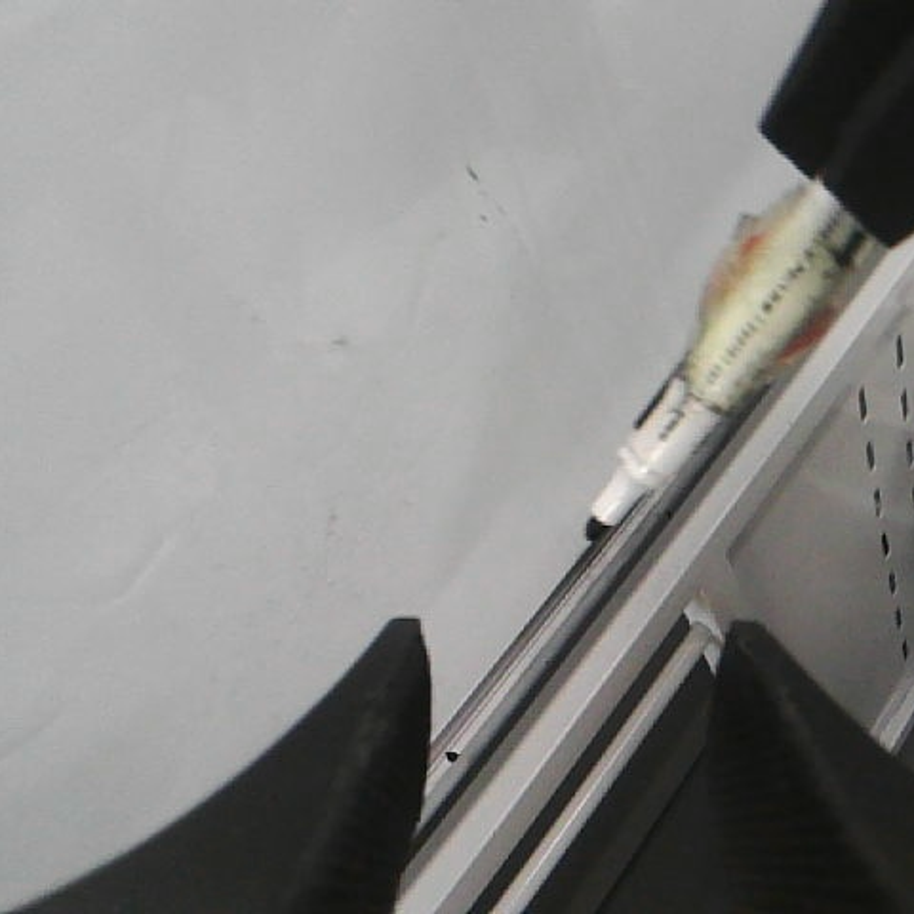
### If I want the fingers aimed exactly at the pen at (781, 271), how do I shift them without going forward?
4.2 cm to the right, 3.5 cm up.

### how far forward must the claw go to be level with the pen at (781, 271)
Roughly 8.1 cm.

